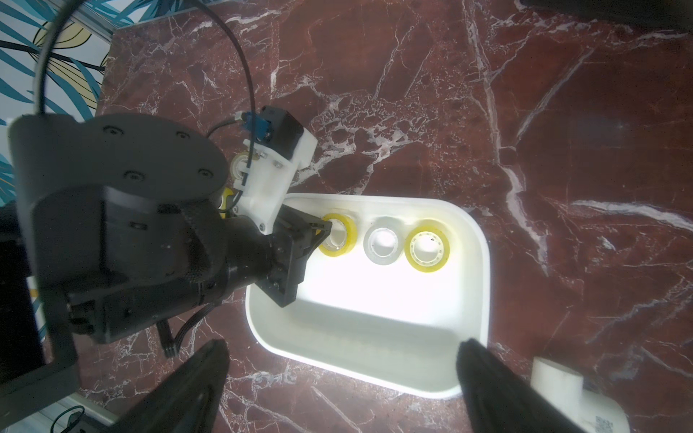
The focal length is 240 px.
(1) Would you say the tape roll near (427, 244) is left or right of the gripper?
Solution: right
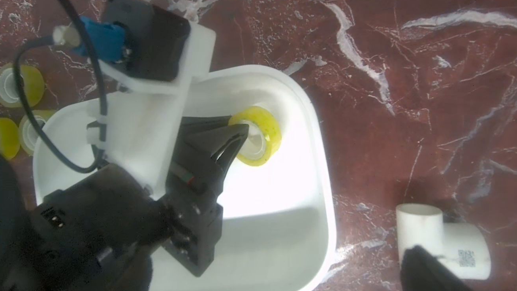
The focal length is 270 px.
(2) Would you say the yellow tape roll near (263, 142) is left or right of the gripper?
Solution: left
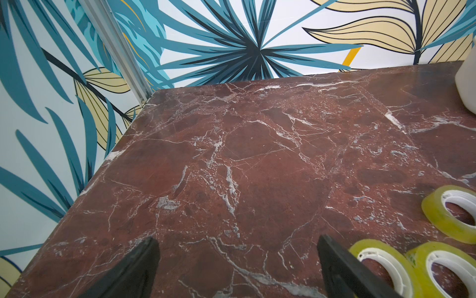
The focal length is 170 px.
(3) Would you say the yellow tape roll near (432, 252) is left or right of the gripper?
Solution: right
